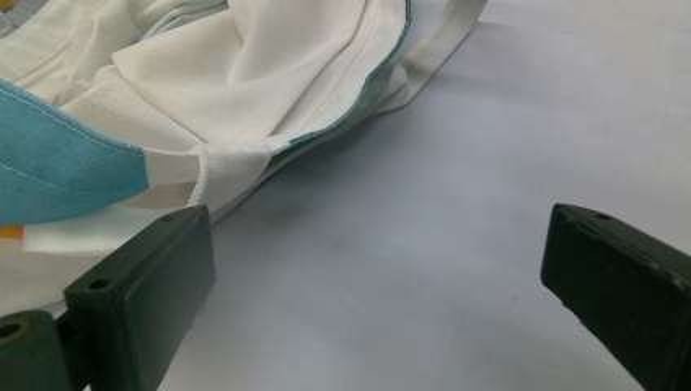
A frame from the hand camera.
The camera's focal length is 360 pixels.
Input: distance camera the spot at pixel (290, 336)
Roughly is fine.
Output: 6 in
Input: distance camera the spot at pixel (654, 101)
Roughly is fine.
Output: 7 in
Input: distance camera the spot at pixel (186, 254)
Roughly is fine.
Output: 3 in
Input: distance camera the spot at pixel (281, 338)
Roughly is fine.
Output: 6 in
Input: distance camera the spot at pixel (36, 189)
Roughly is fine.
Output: 4 in
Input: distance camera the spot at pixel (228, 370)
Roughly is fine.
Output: 6 in
